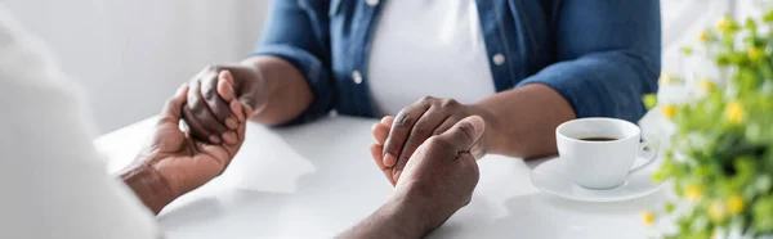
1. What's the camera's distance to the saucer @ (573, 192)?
Its depth is about 1.584 meters.
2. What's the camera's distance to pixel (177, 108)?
Its depth is about 1.832 meters.
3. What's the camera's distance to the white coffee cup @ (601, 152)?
Its depth is about 1.553 meters.
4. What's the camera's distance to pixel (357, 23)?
Its depth is about 2.003 meters.
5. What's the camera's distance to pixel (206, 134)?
Its depth is about 1.792 meters.
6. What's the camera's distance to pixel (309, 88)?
Its depth is about 2.039 meters.
